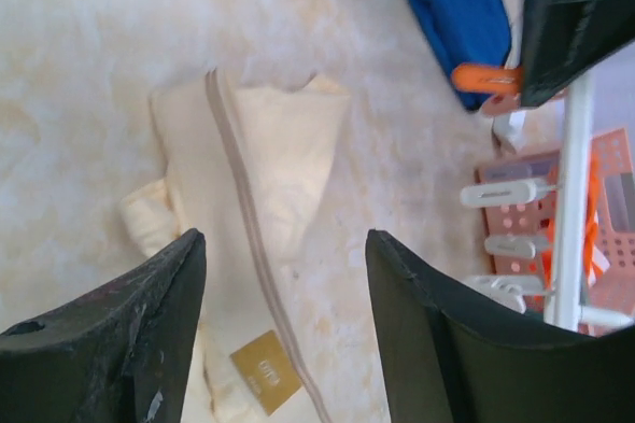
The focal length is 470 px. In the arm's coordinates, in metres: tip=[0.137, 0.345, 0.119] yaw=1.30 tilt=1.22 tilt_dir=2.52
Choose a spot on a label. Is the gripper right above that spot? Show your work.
Label: pixel (262, 360)
Where the gripper would land: (137, 249)
Gap right in the image ≈ 0.064 m
Gap up in the image ≈ -0.056 m
Image right, in the arm's axes = (cos(yaw), sin(yaw)) = (cos(1.30), sin(1.30)) = (0.267, 0.964)
Image up, in the arm's axes = (-sin(yaw), cos(yaw)) = (-0.964, 0.267)
Move = gap right · image right + gap up · image up = 0.064 · (0.267, 0.964) + (-0.056) · (-0.964, 0.267) = (0.071, 0.047) m
Goal = tip + move = (0.137, 0.345) + (0.071, 0.047) = (0.208, 0.392) m
Length of the move = √(0.071² + 0.047²) = 0.085 m
Lined up (within 0.02 m)? 0.085 ≥ 0.02, so no
